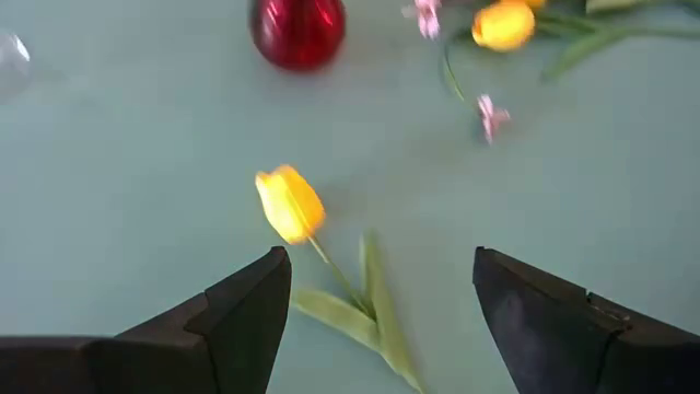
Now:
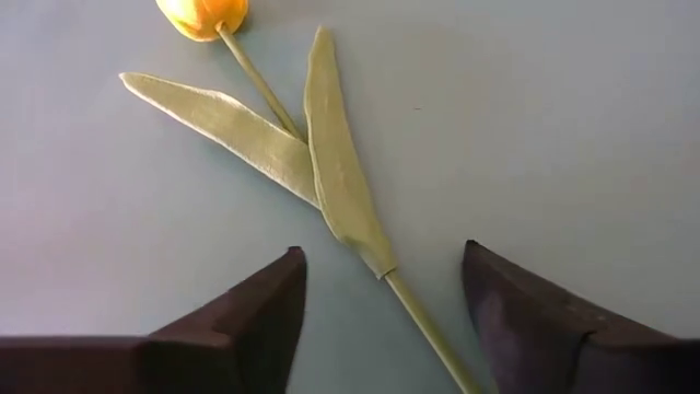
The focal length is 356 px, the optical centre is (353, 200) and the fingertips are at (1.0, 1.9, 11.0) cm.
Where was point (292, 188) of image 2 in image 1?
[369, 350]
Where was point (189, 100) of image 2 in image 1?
[312, 300]
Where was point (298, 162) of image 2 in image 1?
[372, 332]
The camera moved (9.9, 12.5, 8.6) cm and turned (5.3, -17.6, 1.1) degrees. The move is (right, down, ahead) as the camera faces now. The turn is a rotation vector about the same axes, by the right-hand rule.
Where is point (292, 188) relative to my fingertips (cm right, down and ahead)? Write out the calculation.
Match in image 1: (369, 350)
Lens distortion: small
Without the rotation = (369, 350) rotated by (-5.3, 17.6, -1.1) degrees = (491, 401)
Shift in y = 401 - 188 = 213 px
Pixels from centre = 401 - 200 = 201 px
Depth = (focal length * move down - pixels from centre * move ahead) / shift = (356 * 12.5 - 201 * 8.6) / 213 = (4450 - 1728.6) / 213 = 2721.4 / 213 = 12.8 cm
Right of the camera = (x - centre x) * depth / focal length = (292 - 353) * 12.8 / 356 = -2.2 cm
Down from the camera = (y - centre y) * depth / focal length = (188 - 200) * 12.8 / 356 = -0.4 cm
From the fingertips = (right, down, depth) - fingertips = (-2.2, -0.4, 12.8) - (1.0, 1.9, 11.0) = (-3.2, -2.3, 1.8) cm
If I closed now, would that point be between the fingertips? no
